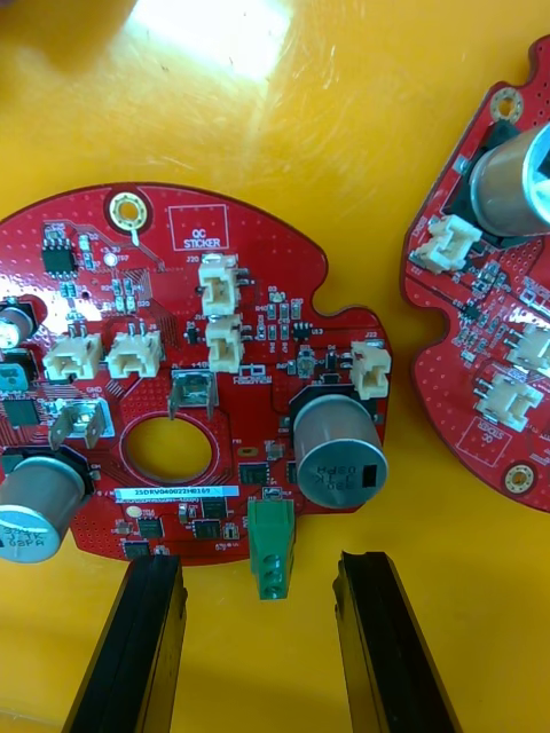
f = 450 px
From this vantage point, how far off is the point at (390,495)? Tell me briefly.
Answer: 10.9 cm or so.
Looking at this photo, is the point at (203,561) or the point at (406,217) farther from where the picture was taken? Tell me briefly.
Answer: The point at (203,561) is farther.
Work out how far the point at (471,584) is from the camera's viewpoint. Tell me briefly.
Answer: It's 11.9 cm away.
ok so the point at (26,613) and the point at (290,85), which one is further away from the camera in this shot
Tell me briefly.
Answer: The point at (26,613) is farther.
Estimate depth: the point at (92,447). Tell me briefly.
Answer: That's 8.7 cm.
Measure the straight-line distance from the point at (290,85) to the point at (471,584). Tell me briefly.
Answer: Just about 12.7 cm.
